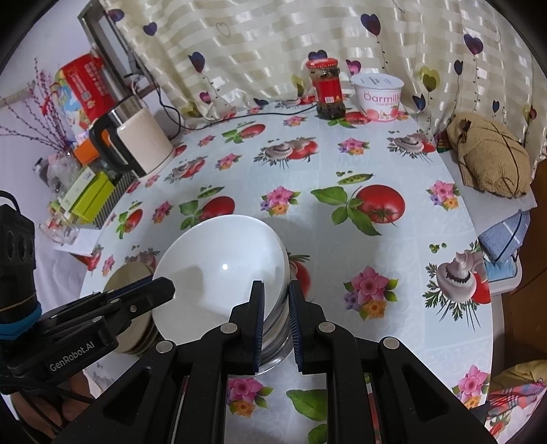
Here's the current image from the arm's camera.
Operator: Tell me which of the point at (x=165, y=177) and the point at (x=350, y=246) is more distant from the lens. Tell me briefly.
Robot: The point at (x=165, y=177) sits farther back.
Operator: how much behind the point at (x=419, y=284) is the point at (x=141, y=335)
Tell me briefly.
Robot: 2.7 cm behind.
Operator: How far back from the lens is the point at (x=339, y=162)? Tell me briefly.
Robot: I'd estimate 31.1 cm.
